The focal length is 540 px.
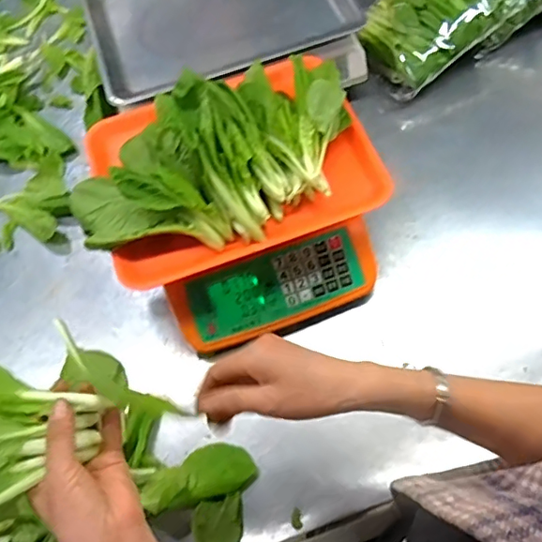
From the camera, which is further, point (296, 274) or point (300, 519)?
point (296, 274)

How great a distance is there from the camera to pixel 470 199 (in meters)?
0.68

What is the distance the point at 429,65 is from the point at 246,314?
0.42 m

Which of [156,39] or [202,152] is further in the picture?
[156,39]

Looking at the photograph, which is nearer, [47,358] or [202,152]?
[202,152]

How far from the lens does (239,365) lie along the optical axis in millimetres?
409

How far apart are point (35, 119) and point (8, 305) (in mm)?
272

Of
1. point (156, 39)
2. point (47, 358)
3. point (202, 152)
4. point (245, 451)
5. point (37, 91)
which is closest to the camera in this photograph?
point (202, 152)

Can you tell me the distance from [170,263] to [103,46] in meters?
0.34

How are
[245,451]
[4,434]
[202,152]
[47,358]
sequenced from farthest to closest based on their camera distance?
[47,358], [245,451], [202,152], [4,434]

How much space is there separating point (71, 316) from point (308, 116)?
37.5 centimetres

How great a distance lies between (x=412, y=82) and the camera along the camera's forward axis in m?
0.72

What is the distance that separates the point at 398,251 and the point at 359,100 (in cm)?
24.8

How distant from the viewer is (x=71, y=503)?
14.88 inches

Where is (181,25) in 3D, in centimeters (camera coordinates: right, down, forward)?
(-11.8, -32.8, 73.0)

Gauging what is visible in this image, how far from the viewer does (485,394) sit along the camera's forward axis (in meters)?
0.40

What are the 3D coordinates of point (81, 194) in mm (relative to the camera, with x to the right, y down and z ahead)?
(-200, -81, 586)

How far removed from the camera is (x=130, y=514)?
1.289ft

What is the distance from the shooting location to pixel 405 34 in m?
0.72

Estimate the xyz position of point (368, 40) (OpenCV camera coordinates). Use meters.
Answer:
(0.141, -0.331, 0.764)

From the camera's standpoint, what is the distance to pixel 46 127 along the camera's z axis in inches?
30.89

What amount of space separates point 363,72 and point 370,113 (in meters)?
0.06

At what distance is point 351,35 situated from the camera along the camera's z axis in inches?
27.73
